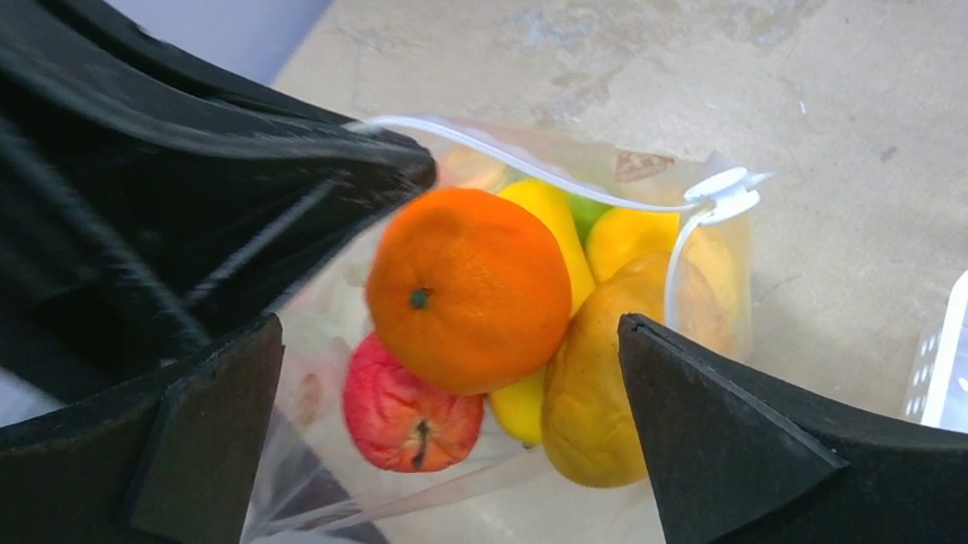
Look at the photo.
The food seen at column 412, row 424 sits 3.8 inches from the gripper's fingertips.
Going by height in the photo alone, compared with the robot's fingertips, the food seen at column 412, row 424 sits lower.
